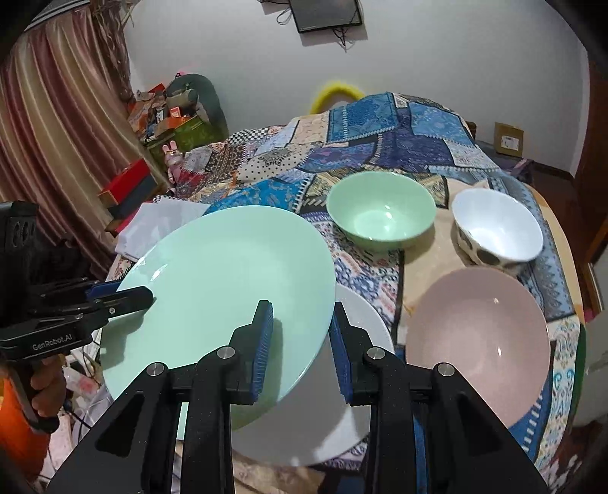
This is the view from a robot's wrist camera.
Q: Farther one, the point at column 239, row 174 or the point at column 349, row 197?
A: The point at column 239, row 174, it's more distant.
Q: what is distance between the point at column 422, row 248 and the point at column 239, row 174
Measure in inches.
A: That's roughly 22.1 inches.
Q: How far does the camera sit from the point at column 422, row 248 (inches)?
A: 10.3 inches, roughly.
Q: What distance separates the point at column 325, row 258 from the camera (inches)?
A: Approximately 5.2 inches.
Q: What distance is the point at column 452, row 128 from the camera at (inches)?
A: Approximately 20.6 inches.
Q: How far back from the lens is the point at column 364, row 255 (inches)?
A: That's 10.9 inches.
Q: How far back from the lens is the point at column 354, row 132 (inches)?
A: Maybe 26.2 inches.
